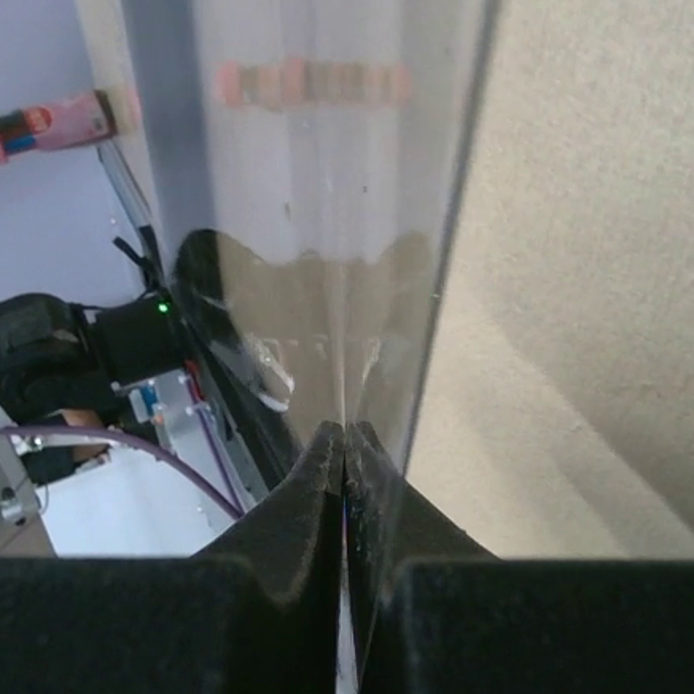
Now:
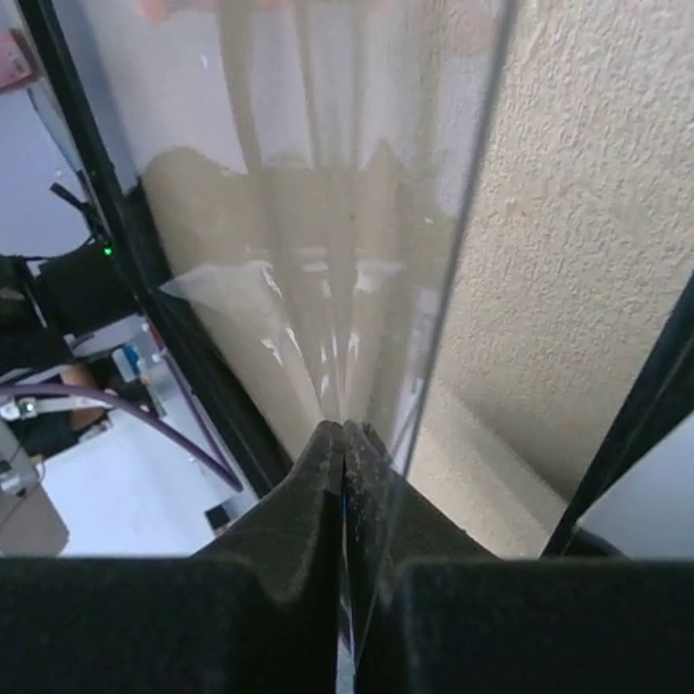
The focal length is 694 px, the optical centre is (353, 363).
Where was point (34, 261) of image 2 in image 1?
[90, 310]
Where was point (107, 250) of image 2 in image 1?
[162, 306]
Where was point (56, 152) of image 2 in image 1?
[118, 207]
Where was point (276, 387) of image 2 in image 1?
hidden
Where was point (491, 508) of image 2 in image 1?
hidden
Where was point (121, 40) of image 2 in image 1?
[231, 140]
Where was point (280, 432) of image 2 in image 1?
hidden
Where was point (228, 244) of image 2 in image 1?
[307, 334]
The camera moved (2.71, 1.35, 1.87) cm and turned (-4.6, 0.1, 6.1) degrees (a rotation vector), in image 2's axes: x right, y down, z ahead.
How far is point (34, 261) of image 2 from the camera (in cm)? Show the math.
Same point in image 1: (90, 310)
Lens distortion: small
Without the rotation = (90, 310) rotated by (4.6, -0.1, -6.1) degrees = (79, 282)
Disparity in x = 79 − 34 = 45 px
Pixels from centre = 79 − 353 = -274 px
Depth = (focal length × move right − pixels from centre × move ahead) ÷ disparity = (694 × 2.71 − (-274) × 1.87) ÷ 45 = (1880.74 − (-512.38)) ÷ 45 = 2393.12 ÷ 45 = 53.2 cm
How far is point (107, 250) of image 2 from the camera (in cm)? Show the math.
Same point in image 1: (162, 306)
Lens distortion: small
Without the rotation = (162, 306) rotated by (4.6, -0.1, -6.1) degrees = (151, 270)
Disparity in x = 151 − 107 = 44 px
Pixels from centre = 151 − 353 = -202 px
Depth = (focal length × move right − pixels from centre × move ahead) ÷ disparity = (694 × 2.71 − (-202) × 1.87) ÷ 44 = (1880.74 − (-377.74)) ÷ 44 = 2258.48 ÷ 44 = 51.3 cm
